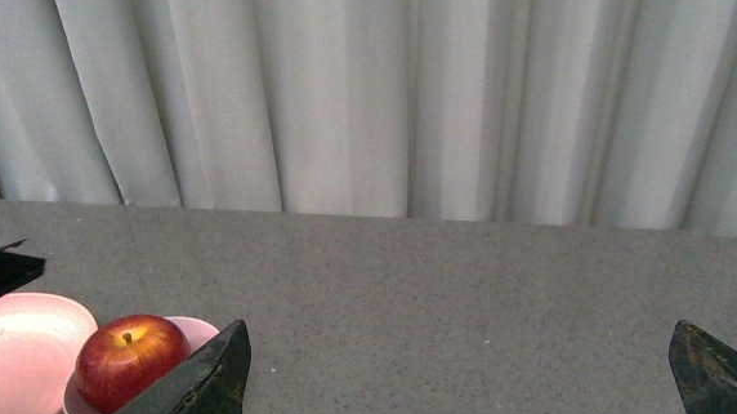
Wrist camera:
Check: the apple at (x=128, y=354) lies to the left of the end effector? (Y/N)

Y

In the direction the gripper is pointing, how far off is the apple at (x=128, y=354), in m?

Roughly 0.200 m ahead of the tips.

